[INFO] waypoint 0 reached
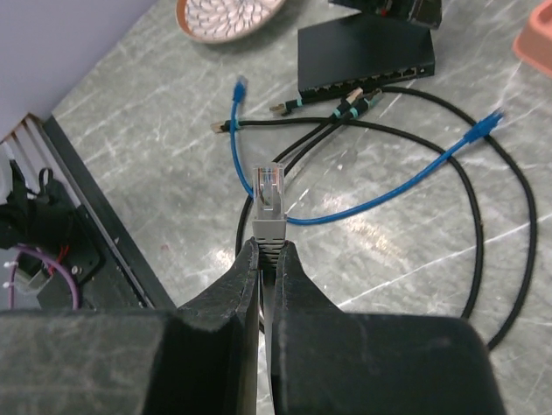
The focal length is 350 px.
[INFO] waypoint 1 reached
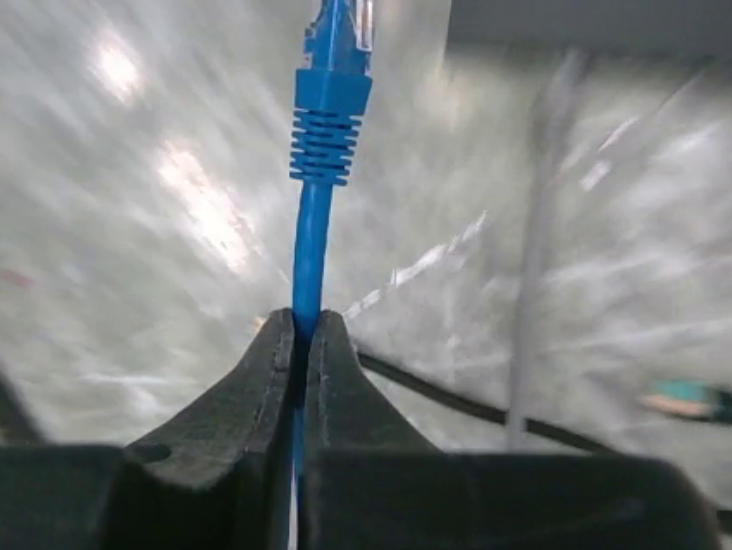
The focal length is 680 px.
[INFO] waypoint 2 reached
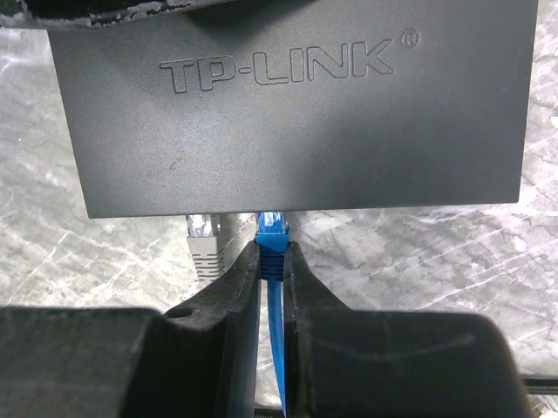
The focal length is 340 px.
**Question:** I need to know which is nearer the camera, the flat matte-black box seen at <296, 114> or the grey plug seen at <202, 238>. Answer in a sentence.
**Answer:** The flat matte-black box is nearer.

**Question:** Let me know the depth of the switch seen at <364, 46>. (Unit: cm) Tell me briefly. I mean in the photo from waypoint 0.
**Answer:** 40.8 cm or so.

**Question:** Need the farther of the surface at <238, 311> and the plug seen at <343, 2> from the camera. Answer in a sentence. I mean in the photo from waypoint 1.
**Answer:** The surface at <238, 311> is further.

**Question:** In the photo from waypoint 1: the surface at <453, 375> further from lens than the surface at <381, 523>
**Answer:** Yes

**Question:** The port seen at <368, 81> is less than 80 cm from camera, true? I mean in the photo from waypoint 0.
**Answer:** Yes

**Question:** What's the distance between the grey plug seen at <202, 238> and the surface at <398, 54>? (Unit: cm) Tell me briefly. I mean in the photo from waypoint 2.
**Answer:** About 10.0 cm, straight-line.

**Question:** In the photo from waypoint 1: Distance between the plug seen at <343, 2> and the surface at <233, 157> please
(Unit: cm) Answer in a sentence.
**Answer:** That's roughly 16.7 cm.

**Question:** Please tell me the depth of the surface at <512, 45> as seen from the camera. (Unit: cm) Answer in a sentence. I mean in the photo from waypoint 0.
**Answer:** The camera is 36.9 cm from the surface at <512, 45>.

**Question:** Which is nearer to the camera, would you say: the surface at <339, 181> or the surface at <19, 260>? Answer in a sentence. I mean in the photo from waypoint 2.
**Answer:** It looks like the surface at <339, 181> is nearer.

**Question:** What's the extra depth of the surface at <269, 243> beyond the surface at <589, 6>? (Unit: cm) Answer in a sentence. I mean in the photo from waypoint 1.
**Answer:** My estimate is 4.3 cm.

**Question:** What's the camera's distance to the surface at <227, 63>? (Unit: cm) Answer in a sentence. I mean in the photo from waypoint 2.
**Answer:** It's roughly 11.3 cm from the lens.

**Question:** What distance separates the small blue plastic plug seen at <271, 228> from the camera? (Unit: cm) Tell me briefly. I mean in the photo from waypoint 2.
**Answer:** Estimated at 13.7 cm.

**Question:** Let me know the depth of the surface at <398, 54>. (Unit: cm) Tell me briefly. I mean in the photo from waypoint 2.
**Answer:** 10.6 cm.

